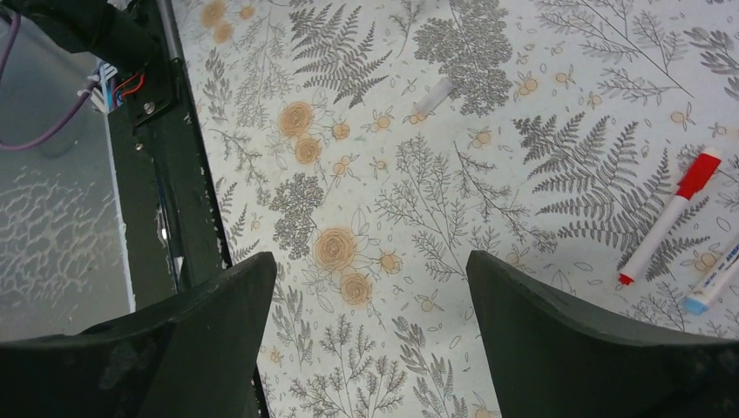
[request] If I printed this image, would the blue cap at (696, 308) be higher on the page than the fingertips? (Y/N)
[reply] N.
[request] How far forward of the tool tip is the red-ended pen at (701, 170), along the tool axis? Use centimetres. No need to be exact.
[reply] Still 11 cm.
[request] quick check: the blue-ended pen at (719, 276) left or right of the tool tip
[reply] The answer is right.
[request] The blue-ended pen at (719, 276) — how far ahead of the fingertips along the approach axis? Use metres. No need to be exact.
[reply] 0.04 m more.
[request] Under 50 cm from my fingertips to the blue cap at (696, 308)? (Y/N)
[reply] Y
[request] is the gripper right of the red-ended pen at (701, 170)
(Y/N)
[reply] N
